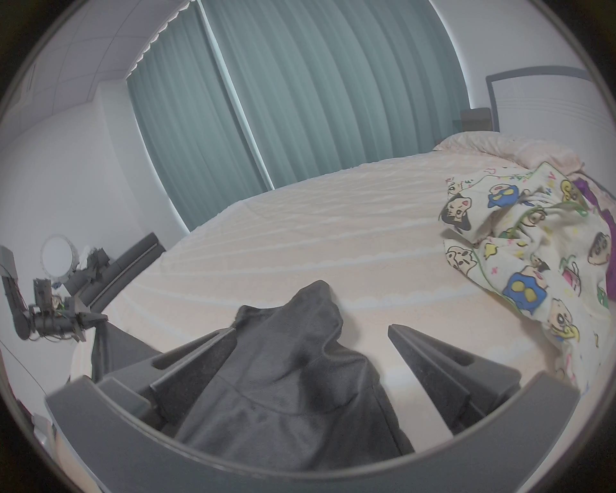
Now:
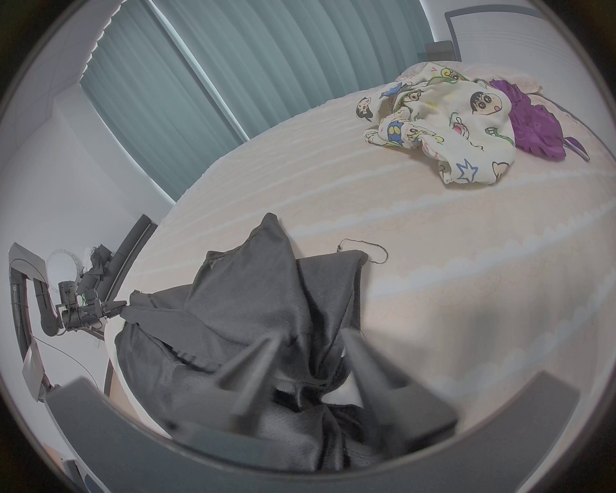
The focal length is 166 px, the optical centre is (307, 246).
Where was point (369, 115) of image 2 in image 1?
[463, 225]
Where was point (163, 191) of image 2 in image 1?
[178, 215]
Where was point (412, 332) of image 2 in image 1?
out of view
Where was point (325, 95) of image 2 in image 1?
[357, 155]
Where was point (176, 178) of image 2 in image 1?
[195, 206]
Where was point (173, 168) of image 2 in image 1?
[193, 195]
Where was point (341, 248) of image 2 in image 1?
out of view
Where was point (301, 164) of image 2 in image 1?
[346, 279]
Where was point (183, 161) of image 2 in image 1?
[204, 192]
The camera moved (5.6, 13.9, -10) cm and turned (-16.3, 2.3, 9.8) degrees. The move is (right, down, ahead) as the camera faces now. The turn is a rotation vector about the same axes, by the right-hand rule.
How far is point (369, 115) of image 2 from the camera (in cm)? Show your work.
Match in image 1: (463, 225)
Lens distortion: too large to triangulate
Depth by eye: about 23.8 cm
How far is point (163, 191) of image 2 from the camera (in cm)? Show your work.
Match in image 1: (178, 215)
Lens distortion: too large to triangulate
Depth by eye: about 183.4 cm
